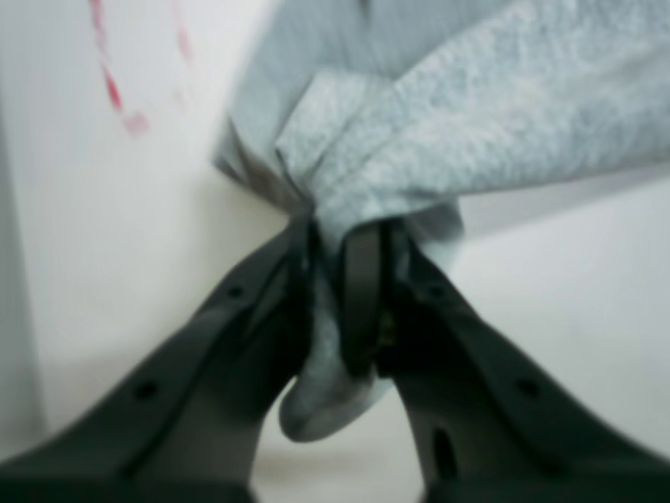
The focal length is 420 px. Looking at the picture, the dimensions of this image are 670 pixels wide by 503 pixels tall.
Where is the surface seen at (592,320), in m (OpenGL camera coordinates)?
(0.107, -0.029, -0.171)

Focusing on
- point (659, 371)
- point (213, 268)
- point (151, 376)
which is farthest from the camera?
point (213, 268)

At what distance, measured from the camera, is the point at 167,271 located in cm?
29.3

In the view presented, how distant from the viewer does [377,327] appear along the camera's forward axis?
0.10 m

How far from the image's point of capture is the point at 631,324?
6.45 inches

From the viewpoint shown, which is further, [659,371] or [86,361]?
[86,361]

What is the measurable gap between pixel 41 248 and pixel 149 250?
144mm

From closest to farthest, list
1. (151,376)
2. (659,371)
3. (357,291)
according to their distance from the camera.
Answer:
(151,376) < (357,291) < (659,371)

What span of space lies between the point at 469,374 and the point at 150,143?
0.993ft

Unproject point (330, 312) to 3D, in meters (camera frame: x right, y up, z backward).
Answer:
(-0.001, -0.015, -0.102)

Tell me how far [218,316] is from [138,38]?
0.32 meters

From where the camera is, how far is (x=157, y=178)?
30.2 cm

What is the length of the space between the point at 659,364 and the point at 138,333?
30.4 cm

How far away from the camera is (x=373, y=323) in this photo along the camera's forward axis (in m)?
0.10

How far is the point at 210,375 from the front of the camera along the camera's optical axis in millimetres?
67

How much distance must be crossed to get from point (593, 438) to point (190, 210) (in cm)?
27.1

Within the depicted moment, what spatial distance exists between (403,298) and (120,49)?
0.34 metres

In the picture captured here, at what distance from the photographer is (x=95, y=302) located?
0.33 meters

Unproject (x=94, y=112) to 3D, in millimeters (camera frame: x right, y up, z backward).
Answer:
(-197, 113, -343)

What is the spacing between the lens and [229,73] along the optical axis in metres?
0.27

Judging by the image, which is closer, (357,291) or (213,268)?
(357,291)

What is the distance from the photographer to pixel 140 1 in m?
0.32

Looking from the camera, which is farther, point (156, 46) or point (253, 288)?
point (156, 46)
